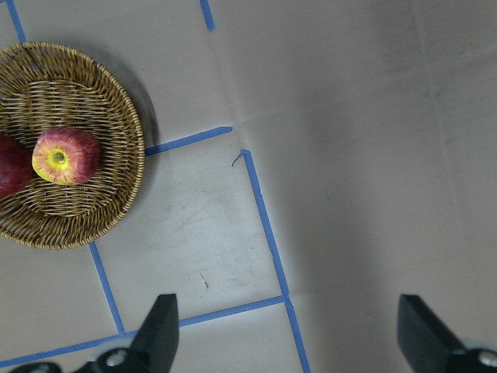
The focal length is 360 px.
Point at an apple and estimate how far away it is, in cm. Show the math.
Location: (66, 153)
Edge pixels: (66, 127), (66, 184)
Size in pixels = 184 - 127 = 57 px
Real size ≈ 6.5 cm
Depth = focal length * real size / size in pixels = 360 * 6.5 / 57 = 41.1 cm
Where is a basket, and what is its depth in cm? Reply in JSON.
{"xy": [54, 85], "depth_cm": 45.9}
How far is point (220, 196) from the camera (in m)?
0.471
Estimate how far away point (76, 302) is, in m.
0.501
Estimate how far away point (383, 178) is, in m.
0.455
